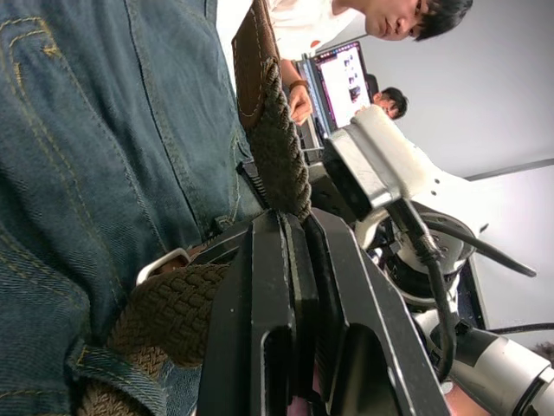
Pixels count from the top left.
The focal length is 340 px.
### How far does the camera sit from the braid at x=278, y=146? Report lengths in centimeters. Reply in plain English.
I'd say 8.8 centimetres.

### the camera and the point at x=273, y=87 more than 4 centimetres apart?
yes

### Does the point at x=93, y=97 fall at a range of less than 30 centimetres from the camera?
yes

